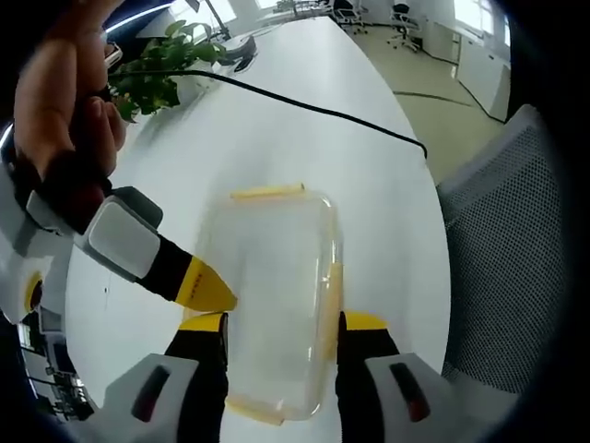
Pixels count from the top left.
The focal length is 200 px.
Query: Identify whichever of point [376, 197] and the table @ [277, 129] lies farther from the camera.
A. the table @ [277, 129] B. point [376, 197]
Result: A. the table @ [277, 129]
Query: Identify whichever of point [389, 148] and point [192, 203] lies farther from the camera.
A. point [192, 203] B. point [389, 148]
Result: A. point [192, 203]
Query: Identify whichever of point [218, 314] and point [194, 83] lies farther from the camera.
A. point [218, 314] B. point [194, 83]
Result: B. point [194, 83]
